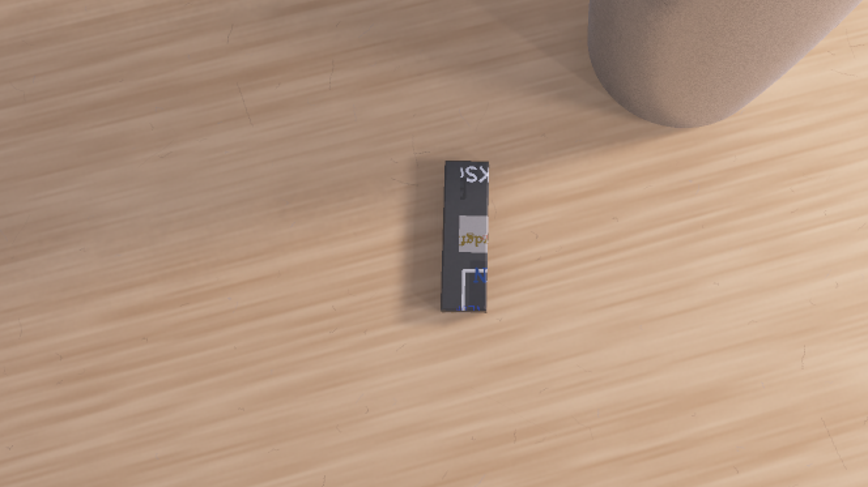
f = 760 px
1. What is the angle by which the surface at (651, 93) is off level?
85°.
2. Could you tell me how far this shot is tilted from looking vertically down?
12°.
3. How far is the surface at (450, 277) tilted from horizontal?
1°.
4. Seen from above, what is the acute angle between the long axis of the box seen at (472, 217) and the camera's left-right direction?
88°.
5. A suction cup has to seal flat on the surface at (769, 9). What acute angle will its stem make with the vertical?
90°.
